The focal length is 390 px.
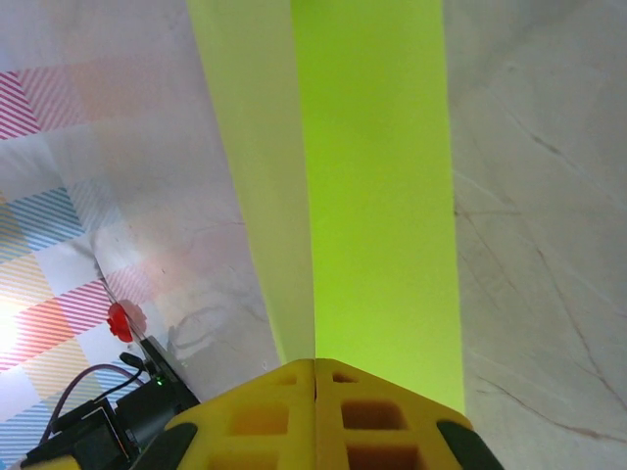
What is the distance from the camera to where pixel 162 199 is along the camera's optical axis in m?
0.24

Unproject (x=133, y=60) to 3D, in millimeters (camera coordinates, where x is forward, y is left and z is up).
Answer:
(186, 86, 86)

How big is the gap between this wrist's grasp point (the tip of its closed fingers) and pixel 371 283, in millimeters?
30

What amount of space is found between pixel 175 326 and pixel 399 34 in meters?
0.33

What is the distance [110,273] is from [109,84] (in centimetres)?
39.1

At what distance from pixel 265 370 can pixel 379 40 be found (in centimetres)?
18.2

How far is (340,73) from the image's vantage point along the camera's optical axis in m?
0.09

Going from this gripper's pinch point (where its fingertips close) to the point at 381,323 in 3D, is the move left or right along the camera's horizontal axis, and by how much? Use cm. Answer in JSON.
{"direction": "right", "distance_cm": 1.9}

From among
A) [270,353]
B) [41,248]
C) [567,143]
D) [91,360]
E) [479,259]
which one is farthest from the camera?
[91,360]

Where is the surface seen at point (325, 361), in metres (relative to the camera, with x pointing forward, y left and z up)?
(0.088, -0.004, -0.029)

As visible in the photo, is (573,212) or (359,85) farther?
(359,85)

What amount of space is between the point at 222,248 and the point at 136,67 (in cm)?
9.8

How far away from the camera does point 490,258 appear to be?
8.2 centimetres

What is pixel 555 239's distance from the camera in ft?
0.23

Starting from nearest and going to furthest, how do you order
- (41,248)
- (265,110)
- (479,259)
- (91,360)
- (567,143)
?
(567,143)
(479,259)
(265,110)
(41,248)
(91,360)

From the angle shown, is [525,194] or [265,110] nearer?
[525,194]

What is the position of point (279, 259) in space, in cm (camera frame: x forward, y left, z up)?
(15.2, 1.2, -0.9)

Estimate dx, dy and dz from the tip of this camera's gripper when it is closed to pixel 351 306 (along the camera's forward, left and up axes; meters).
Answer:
(0.022, -0.011, 0.014)

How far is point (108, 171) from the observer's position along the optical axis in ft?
1.05

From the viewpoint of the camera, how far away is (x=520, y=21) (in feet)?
0.20

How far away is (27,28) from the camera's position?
34.1 centimetres

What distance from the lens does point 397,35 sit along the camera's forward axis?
77 mm

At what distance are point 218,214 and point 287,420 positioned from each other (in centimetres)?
12.7

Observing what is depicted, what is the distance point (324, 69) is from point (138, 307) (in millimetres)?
459

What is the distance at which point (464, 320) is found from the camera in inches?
3.68

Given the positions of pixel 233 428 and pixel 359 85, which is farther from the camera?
pixel 359 85

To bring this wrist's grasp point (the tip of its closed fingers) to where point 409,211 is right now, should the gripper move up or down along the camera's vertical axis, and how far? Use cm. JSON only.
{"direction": "up", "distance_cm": 4.1}
